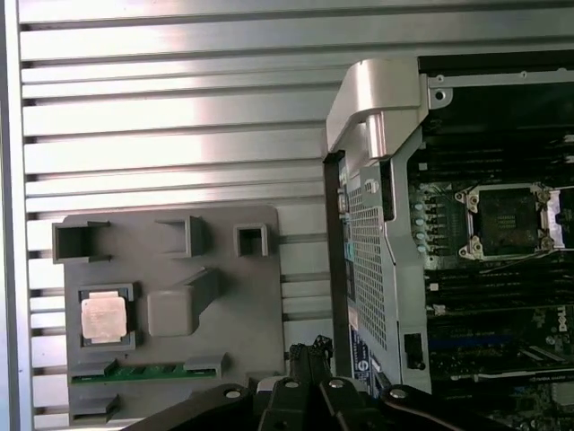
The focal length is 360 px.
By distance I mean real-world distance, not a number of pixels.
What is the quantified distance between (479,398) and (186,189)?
1.179 ft

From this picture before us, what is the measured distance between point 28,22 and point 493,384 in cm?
56.2

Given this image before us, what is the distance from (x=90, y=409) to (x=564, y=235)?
0.49 m

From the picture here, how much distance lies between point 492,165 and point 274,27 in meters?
0.27

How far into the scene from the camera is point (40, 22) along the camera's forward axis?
1.221 ft

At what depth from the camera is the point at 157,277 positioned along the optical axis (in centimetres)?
35.9

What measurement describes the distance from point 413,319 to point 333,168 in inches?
7.42

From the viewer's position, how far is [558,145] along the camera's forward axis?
0.35m

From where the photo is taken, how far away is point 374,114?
20.9 cm

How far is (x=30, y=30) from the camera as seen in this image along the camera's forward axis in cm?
37.4

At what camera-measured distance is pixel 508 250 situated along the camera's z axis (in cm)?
35.1

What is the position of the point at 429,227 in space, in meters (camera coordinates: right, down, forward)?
(0.141, 0.007, 0.350)

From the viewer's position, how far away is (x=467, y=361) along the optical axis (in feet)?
0.98

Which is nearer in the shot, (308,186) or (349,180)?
(349,180)

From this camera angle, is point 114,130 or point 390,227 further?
point 114,130

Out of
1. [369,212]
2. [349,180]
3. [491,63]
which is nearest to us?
[491,63]

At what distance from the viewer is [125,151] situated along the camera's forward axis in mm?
368

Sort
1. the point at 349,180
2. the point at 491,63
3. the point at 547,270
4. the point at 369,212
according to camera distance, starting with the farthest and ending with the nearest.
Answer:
the point at 547,270 → the point at 349,180 → the point at 369,212 → the point at 491,63

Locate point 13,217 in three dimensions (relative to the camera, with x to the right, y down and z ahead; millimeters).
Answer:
(-282, -3, 364)

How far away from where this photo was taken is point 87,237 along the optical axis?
14.17 inches

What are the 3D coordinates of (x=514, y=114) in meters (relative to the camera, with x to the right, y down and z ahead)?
(0.189, -0.088, 0.291)

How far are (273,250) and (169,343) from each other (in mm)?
142

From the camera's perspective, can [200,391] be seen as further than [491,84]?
Yes
